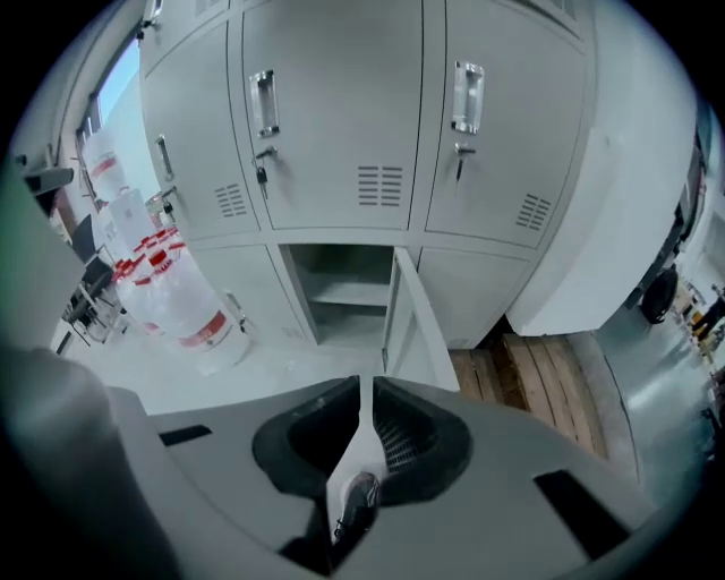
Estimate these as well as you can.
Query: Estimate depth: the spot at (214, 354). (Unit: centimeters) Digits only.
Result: 51.6
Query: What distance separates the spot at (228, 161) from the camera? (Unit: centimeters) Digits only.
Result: 22.7
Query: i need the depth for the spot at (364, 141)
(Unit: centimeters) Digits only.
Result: 21.8
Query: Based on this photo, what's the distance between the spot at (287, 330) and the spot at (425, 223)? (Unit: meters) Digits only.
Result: 0.543
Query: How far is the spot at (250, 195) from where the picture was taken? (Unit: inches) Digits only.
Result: 10.9
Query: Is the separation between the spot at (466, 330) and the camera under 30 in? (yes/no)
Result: yes
